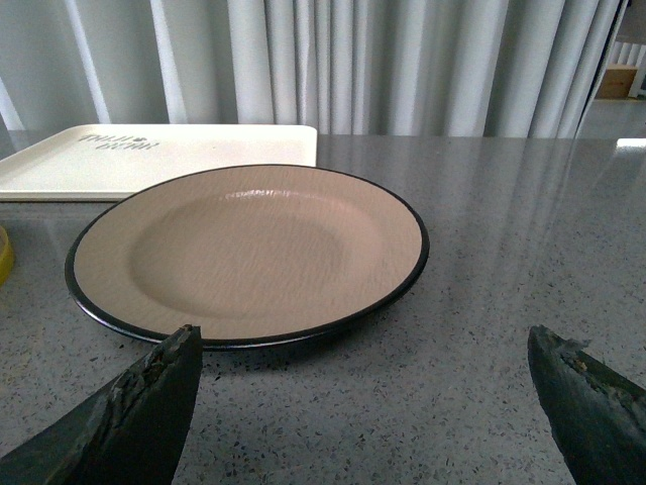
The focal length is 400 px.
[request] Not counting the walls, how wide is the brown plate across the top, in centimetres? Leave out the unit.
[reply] 20.5
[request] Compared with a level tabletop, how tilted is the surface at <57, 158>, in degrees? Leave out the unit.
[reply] 3
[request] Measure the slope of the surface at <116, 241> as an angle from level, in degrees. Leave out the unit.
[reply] 28
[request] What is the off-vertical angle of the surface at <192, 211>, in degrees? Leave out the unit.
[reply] 53
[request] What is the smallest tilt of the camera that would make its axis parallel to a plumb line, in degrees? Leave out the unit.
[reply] 61
